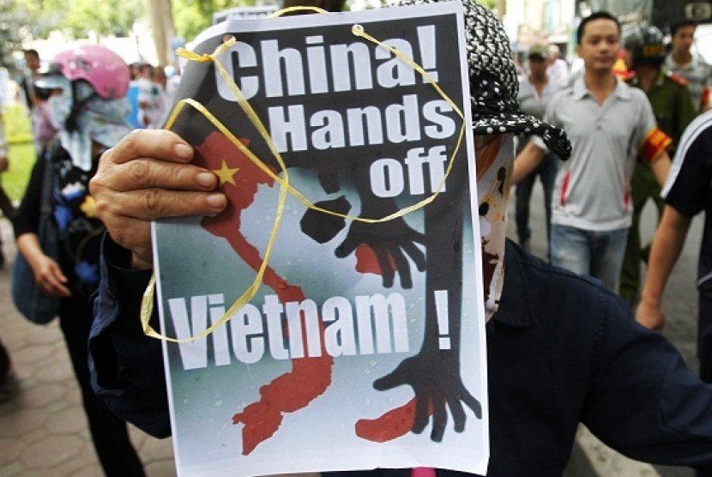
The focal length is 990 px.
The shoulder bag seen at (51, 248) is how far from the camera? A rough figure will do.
~295 centimetres
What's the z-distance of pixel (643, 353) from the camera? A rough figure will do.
~185 centimetres
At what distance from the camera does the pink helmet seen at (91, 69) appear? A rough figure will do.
~303 centimetres
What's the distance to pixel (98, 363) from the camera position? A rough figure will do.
~176 centimetres
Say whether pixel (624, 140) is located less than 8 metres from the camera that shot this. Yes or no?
yes
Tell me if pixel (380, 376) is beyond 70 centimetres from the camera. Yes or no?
yes
